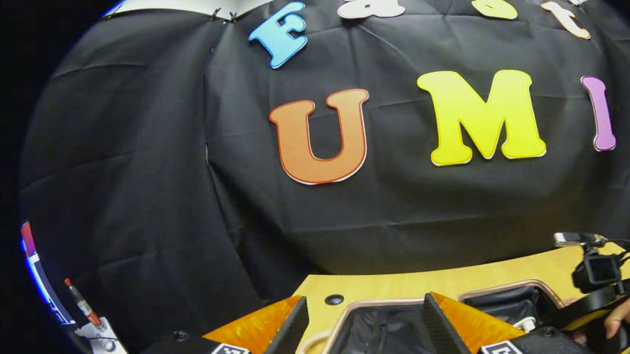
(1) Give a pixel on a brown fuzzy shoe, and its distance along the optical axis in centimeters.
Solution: not found
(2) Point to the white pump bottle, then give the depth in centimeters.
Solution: no white pump bottle in this image
(3) Along the viewing direction, how far away is point (x=462, y=65)? [centimeters]
Solution: 44.3
